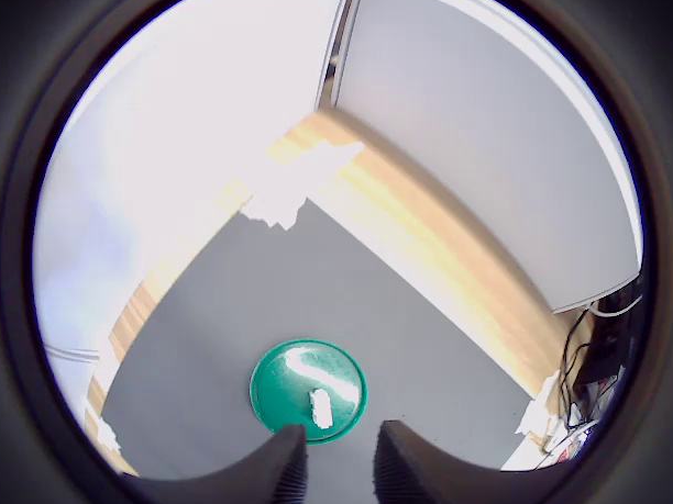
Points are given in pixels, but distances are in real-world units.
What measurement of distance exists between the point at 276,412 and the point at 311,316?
81 mm

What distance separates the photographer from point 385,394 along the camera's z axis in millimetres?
215

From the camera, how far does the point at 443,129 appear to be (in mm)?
217

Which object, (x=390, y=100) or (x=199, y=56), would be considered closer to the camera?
(x=199, y=56)

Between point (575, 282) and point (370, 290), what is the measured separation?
0.209m

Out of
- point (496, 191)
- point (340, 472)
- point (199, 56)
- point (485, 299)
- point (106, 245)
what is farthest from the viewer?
point (485, 299)

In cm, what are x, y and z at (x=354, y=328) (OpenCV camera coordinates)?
(1.3, 5.7, 22.8)

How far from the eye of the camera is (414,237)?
0.257m

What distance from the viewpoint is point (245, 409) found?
19.7 cm

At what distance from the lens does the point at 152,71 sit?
8.9 centimetres

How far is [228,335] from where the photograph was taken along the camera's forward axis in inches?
8.43

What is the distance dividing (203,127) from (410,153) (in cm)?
18.7

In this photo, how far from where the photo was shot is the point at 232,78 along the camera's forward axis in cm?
15.6

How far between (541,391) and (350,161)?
0.330 meters

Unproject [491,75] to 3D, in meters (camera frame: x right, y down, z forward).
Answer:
(0.101, -0.119, 0.135)

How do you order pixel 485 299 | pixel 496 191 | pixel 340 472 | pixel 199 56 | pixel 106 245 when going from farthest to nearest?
1. pixel 485 299
2. pixel 496 191
3. pixel 340 472
4. pixel 106 245
5. pixel 199 56

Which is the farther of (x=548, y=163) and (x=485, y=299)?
(x=485, y=299)

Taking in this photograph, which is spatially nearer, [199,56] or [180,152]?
[199,56]

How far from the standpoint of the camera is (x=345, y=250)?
0.245m

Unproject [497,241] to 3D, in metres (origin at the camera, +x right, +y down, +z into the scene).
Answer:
(0.158, -0.012, 0.267)

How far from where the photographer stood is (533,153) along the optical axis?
159 mm

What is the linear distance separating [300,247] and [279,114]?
0.391 ft

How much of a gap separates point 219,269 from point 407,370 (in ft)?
0.545
